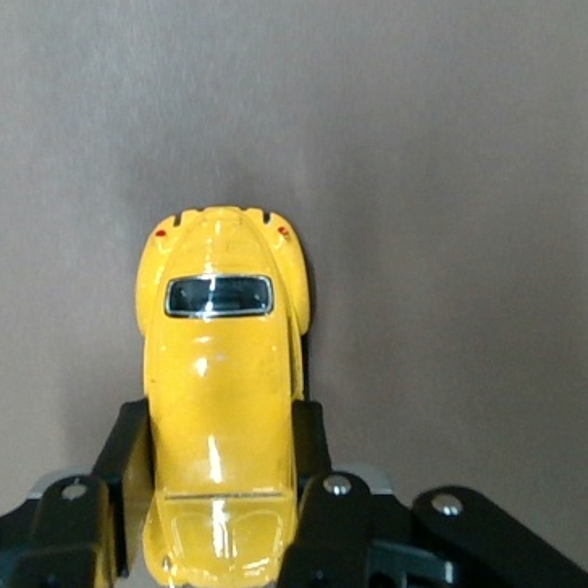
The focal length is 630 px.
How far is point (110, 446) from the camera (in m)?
0.136
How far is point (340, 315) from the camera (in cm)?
18.3
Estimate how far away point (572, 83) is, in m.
0.179
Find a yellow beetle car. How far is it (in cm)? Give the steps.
Location: (222, 299)
Edge pixels: (147, 397), (302, 397)
Span in pixels = 302 − 147 = 155 px
Physical span ≈ 3.8 cm
Distance = focal length × physical span ÷ span in pixels = 630 × 3.8 ÷ 155 = 15.4 cm
